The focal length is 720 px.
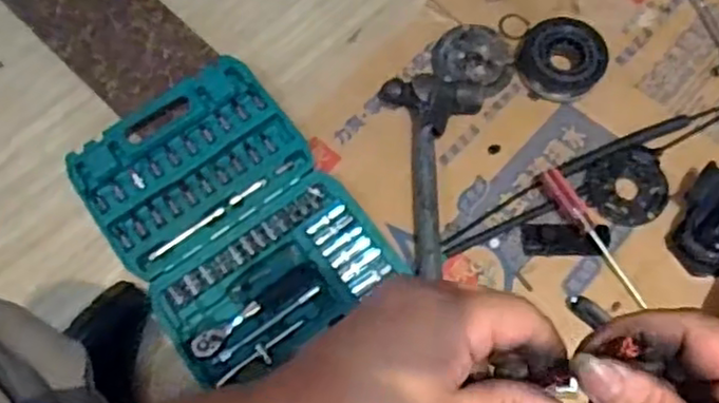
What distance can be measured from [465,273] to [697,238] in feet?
0.831

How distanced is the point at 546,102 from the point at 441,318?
0.718m

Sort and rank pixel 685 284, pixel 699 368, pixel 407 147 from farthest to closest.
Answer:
pixel 407 147 > pixel 685 284 > pixel 699 368

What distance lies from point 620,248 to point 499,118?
0.218 meters

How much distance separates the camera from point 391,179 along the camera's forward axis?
0.889 meters

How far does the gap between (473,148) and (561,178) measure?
0.118m

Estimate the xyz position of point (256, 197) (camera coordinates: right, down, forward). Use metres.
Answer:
(-0.122, -0.004, 0.846)

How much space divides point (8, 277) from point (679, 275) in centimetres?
76.4

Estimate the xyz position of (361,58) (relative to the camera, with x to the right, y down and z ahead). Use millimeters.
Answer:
(3, -187, 939)

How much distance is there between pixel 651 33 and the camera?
3.188ft

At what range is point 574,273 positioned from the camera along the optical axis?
815 millimetres

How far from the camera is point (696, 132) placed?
0.909 meters

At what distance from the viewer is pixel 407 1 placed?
3.200 ft

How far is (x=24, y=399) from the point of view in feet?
1.242

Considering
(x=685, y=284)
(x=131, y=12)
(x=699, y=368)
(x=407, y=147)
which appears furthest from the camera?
(x=131, y=12)

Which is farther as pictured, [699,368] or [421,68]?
[421,68]

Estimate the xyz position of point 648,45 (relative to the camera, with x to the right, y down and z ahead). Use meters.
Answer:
(0.386, -0.208, 0.961)

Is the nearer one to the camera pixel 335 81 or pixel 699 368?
pixel 699 368

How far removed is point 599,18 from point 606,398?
81.4cm

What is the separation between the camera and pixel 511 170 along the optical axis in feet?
2.892

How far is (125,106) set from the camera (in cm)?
94.0

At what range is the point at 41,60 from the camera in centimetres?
100.0
